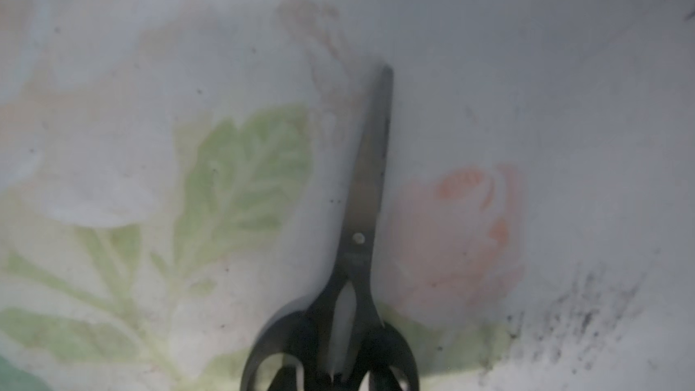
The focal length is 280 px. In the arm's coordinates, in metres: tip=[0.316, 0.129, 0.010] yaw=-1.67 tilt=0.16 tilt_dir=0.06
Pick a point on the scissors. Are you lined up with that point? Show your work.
Scissors: at (296, 336)
Spot straight below the gripper: (324, 372)
Offset right in the image ≈ -0.009 m
Offset up in the image ≈ 0.019 m
Image right, in the arm's axes = (cos(yaw), sin(yaw)) = (cos(-1.67), sin(-1.67)) = (-0.099, -0.995)
Image up, in the arm's axes = (-sin(yaw), cos(yaw)) = (0.995, -0.099)
Move = offset right × image right + offset up × image up = -0.009 × (-0.099, -0.995) + 0.019 × (0.995, -0.099) = (0.020, 0.007) m
New position = tip + move = (0.316, 0.129) + (0.020, 0.007) = (0.336, 0.136) m
Length of the move = √(0.020² + 0.007²) = 0.021 m
Lined up (within 0.02 m)? 0.021 ≥ 0.02, so no
